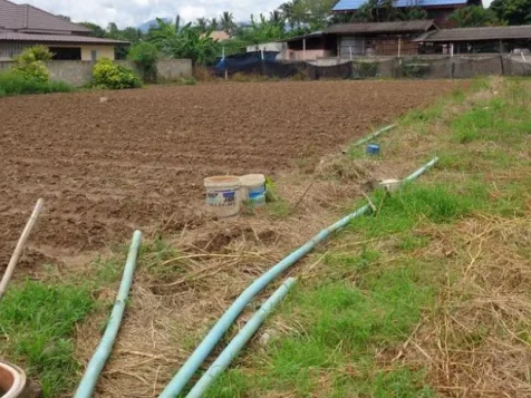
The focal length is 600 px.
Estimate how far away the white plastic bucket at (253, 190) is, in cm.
527.7
